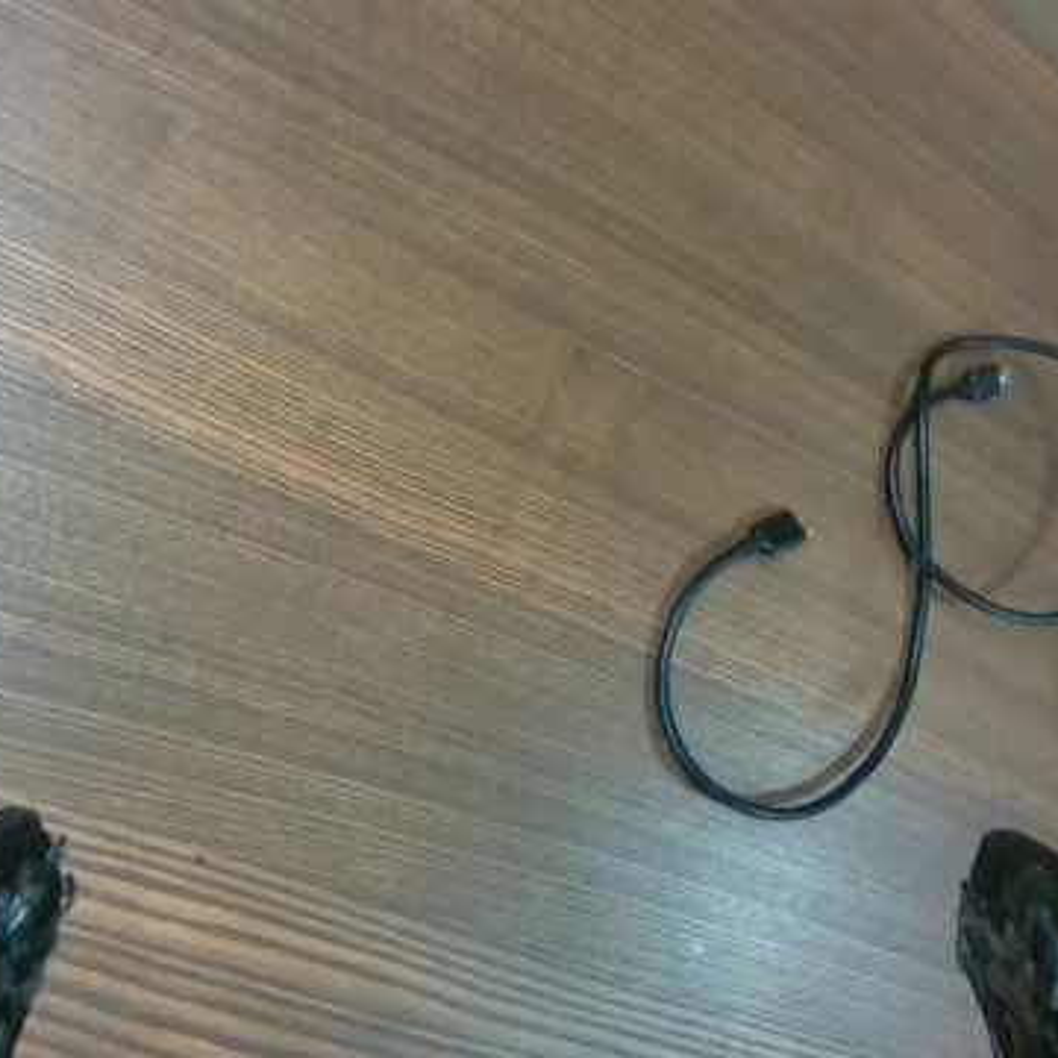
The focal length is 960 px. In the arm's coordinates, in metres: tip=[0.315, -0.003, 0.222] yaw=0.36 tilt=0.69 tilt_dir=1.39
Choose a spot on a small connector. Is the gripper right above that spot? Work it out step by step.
Small connector: pixel (777, 533)
Going straight down, the gripper lands at: (231, 712)
Offset right in the image ≈ 0.220 m
Offset up in the image ≈ 0.072 m
Image right, in the arm's axes = (cos(yaw), sin(yaw)) = (cos(0.36), sin(0.36)) = (0.936, 0.352)
Image up, in the arm's axes = (-sin(yaw), cos(yaw)) = (-0.352, 0.936)
Move = offset right * image right + offset up * image up = 0.220 * (0.936, 0.352) + 0.072 * (-0.352, 0.936) = (0.181, 0.145) m
New position = tip + move = (0.315, -0.003) + (0.181, 0.145) = (0.496, 0.142) m
Distance to move = sqrt(0.181^2 + 0.145^2) = 0.232 m
Lined up (within 0.02 m)? 0.232 >= 0.02, so no
